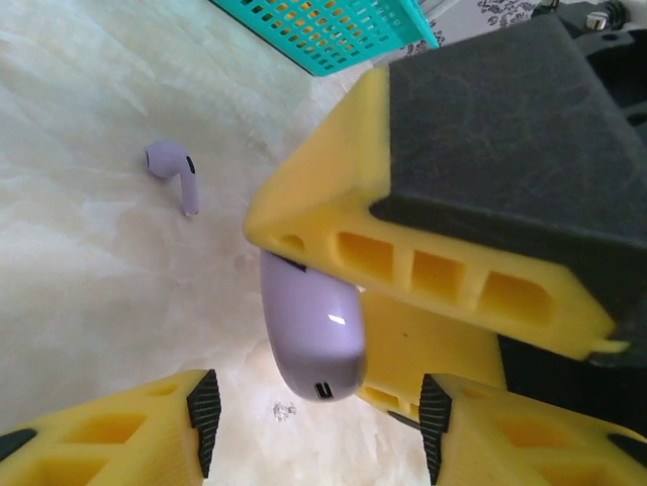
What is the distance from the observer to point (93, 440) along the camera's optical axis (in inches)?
2.72

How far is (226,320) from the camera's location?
0.164 meters

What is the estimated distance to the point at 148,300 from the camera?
13.9 cm

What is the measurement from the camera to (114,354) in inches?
4.80

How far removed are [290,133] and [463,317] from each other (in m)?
0.245

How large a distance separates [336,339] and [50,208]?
105mm

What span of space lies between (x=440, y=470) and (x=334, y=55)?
1.113 ft

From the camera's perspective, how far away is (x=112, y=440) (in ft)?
0.237

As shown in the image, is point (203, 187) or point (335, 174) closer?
point (335, 174)

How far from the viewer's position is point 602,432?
0.221 ft

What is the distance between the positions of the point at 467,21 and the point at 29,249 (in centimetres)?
70.8

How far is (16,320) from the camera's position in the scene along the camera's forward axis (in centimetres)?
10.5

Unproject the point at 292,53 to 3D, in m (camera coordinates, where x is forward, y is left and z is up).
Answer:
(0.334, 0.020, 0.163)

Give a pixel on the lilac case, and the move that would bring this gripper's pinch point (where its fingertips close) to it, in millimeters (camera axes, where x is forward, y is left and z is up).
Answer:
[311, 328], offset (-18, 2, 19)

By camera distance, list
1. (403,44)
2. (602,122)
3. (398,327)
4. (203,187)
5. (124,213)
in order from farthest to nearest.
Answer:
(403,44) > (203,187) > (124,213) > (398,327) > (602,122)

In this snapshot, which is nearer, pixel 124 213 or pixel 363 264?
pixel 363 264

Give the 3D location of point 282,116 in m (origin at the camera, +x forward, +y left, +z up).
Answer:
(0.287, 0.025, 0.093)

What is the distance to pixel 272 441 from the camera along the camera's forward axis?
0.511 feet
